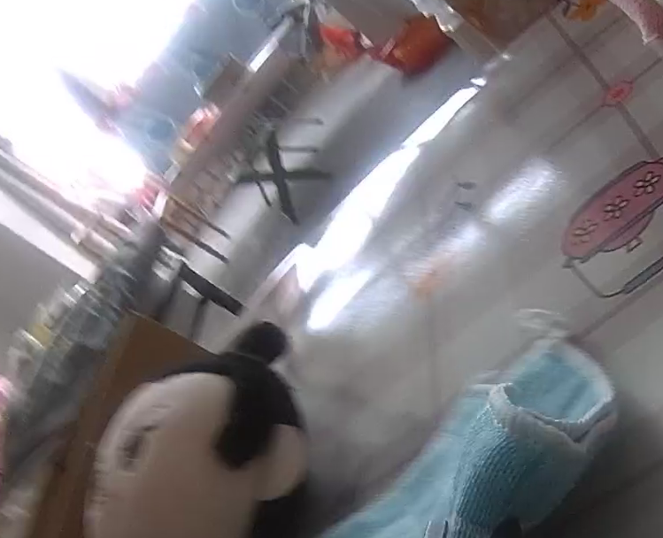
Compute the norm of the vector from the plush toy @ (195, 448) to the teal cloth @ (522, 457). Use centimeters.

My estimate is 21.3 cm.

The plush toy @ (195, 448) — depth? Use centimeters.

The camera is 29.5 cm from the plush toy @ (195, 448).

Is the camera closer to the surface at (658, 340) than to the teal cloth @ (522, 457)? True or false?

false

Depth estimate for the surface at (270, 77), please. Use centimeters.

I'd estimate 262.7 cm.

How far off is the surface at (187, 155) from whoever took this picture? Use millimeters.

It's roughly 2741 mm from the lens.

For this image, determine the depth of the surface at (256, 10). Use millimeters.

3776 mm, roughly.

